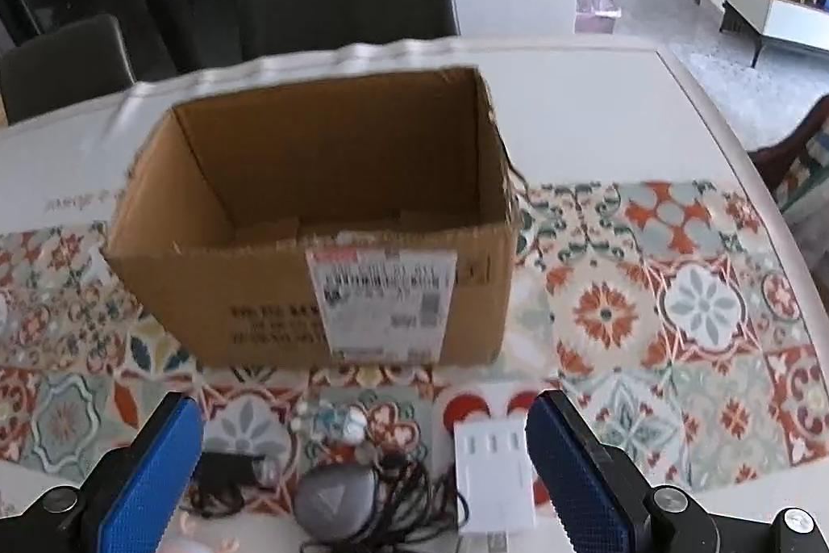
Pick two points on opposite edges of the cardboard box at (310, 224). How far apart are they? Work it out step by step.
Real size ≈ 20.0 cm
Opposite edges: (307, 82), (313, 366)
Apparent size = √((313 − 307)² + (366 − 82)²) = 284 px
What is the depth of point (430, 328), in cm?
30.2
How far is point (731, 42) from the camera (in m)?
1.81
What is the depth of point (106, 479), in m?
0.08
